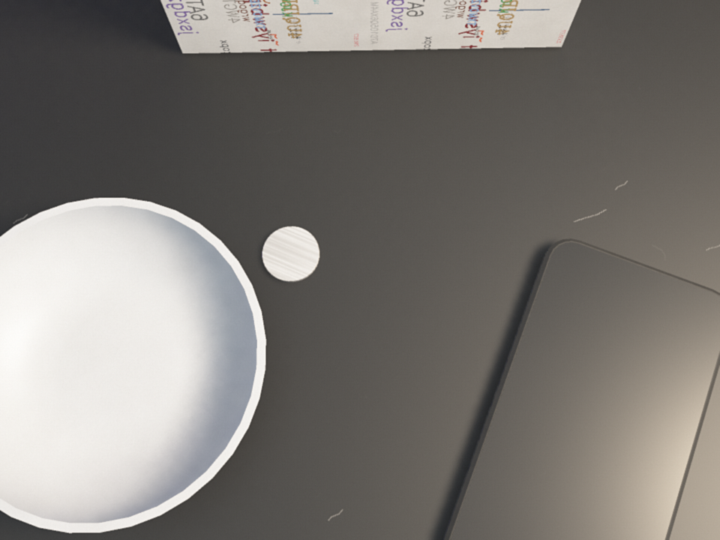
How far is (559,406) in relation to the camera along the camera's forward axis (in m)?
0.309

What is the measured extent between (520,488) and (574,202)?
116mm

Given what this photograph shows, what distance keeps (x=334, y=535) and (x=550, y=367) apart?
0.100 m

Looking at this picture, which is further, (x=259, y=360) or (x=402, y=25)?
(x=402, y=25)

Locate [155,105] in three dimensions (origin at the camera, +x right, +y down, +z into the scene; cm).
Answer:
(-8.6, -6.9, 35.3)

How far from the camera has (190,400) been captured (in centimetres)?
31.6

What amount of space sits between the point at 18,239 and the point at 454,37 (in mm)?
189

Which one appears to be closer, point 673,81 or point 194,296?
point 194,296

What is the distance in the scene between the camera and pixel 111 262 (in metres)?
0.326

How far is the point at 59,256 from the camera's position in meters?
0.320

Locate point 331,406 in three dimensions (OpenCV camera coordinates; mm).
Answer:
(-11, 52, 319)

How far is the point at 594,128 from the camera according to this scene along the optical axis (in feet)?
1.140

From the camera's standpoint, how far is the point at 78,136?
0.350 meters

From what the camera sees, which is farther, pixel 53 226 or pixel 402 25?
pixel 402 25

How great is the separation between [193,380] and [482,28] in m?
0.181

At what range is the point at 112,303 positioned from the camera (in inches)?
12.84

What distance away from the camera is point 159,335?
0.323 meters
